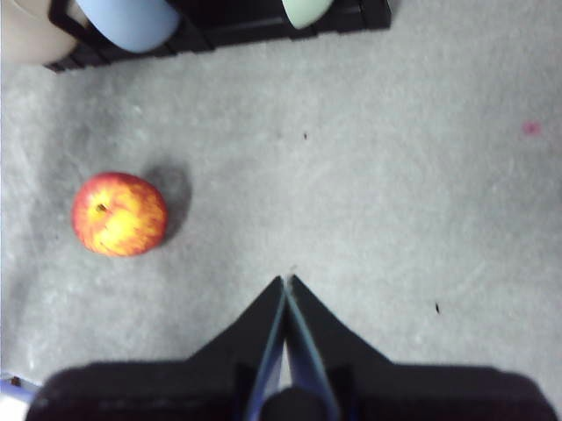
### In this wrist-cam shot, is the apple at column 119, row 212 on the left or the right side of the fingers?
Left

### Estimate the camera's range to the apple at column 119, row 212. In inches, please.
12.5 inches

